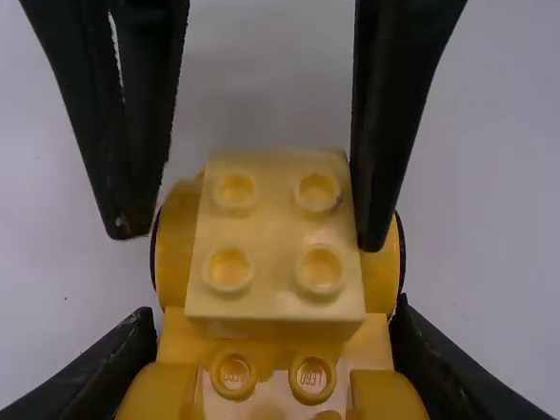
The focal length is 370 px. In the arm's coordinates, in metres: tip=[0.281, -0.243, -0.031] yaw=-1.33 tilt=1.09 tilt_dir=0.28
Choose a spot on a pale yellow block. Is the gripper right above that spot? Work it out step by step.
Pale yellow block: at (274, 284)
Where the gripper would land: (265, 329)
Error right in the picture ≈ 0.004 m
Error up in the picture ≈ -0.001 m
Picture right, in the arm's axes = (cos(yaw), sin(yaw)) = (cos(-1.33), sin(-1.33)) = (0.238, -0.971)
Picture up, in the arm's axes = (-sin(yaw), cos(yaw)) = (0.971, 0.238)
Move = error right · picture right + error up · picture up = 0.004 · (0.238, -0.971) + (-0.001) · (0.971, 0.238) = (0.000, -0.004) m
New position = tip + move = (0.281, -0.243) + (0.000, -0.004) = (0.281, -0.247) m
Length of the move = √(0.000² + (-0.004)²) = 0.004 m
Lined up (within 0.02 m)? 0.004 < 0.02, so yes
